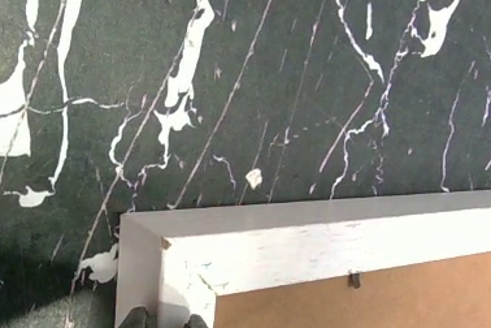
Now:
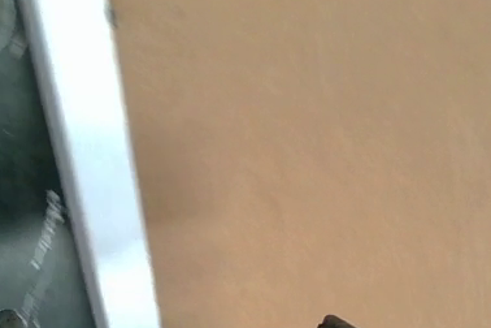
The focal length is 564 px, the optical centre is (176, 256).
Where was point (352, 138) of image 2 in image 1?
out of view
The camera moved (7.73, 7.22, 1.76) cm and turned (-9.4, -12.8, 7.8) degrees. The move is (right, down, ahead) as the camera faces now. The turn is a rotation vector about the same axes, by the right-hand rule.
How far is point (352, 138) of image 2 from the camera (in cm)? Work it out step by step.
Match in image 1: out of view, so can't triangulate
Depth by eye ≈ 19.7 cm
